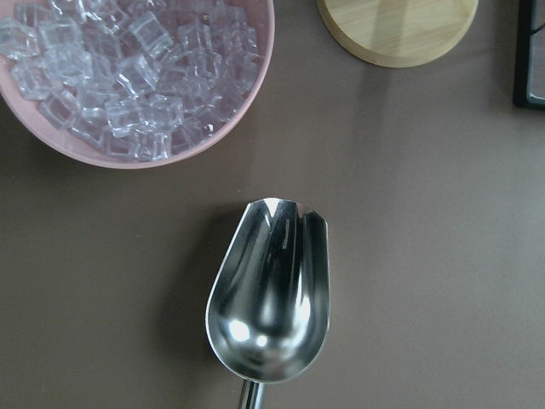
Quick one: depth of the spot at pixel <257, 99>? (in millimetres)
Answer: The spot at pixel <257, 99> sits about 364 millimetres away.
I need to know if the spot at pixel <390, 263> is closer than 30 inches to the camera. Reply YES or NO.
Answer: YES
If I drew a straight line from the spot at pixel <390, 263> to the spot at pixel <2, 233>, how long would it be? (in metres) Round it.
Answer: About 0.35 metres, straight-line.
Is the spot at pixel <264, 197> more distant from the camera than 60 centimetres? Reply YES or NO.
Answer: NO
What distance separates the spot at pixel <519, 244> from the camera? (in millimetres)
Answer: Looks like 356 millimetres.
